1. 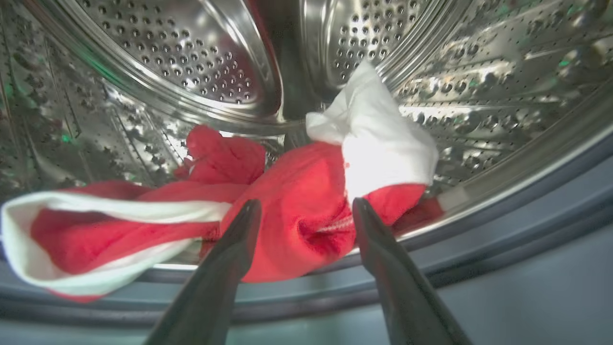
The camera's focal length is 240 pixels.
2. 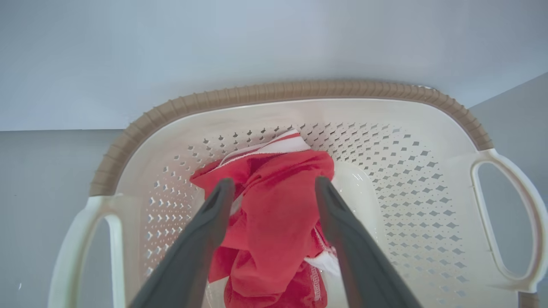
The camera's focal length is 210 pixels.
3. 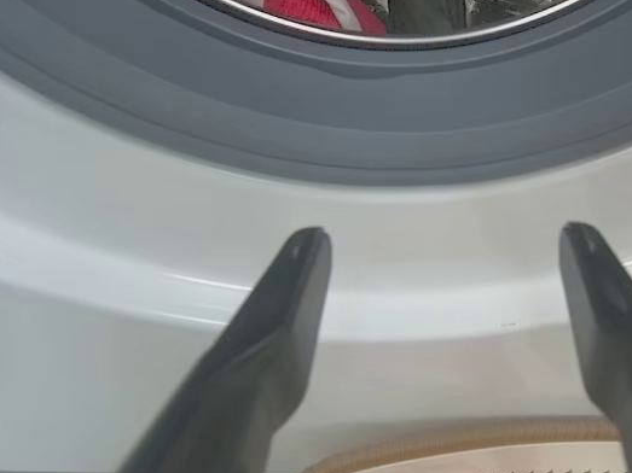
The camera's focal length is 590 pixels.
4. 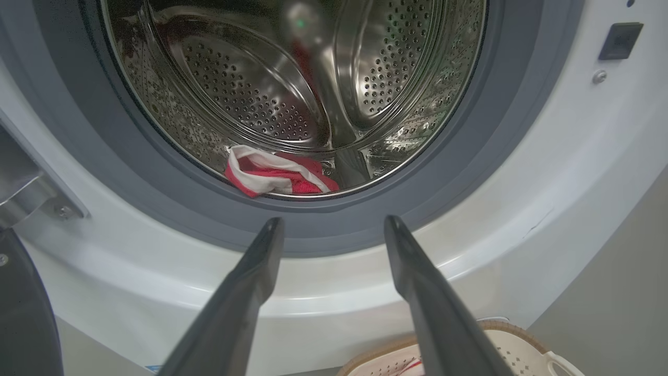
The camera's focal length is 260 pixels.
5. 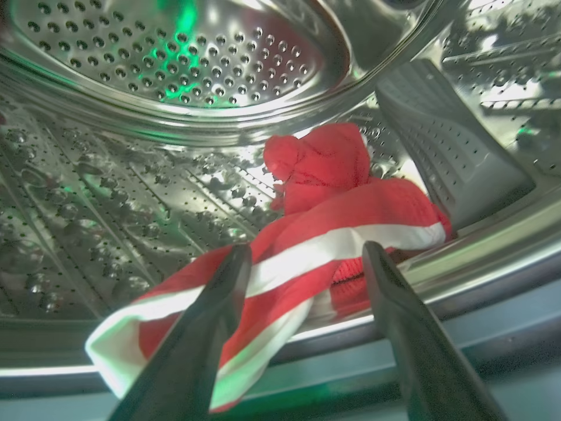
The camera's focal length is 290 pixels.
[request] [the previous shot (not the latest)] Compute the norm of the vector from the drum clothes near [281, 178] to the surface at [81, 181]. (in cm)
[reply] 17.7 cm
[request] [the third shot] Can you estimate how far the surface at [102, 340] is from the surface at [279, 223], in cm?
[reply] 12.0 cm
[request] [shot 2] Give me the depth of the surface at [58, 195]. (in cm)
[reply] 25.3 cm
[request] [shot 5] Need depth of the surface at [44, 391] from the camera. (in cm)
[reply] 13.3 cm
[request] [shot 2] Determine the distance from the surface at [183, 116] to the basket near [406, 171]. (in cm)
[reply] 21.9 cm
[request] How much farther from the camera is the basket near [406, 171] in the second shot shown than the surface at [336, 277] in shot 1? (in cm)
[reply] 5.9 cm
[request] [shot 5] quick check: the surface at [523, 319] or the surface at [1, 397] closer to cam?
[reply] the surface at [523, 319]
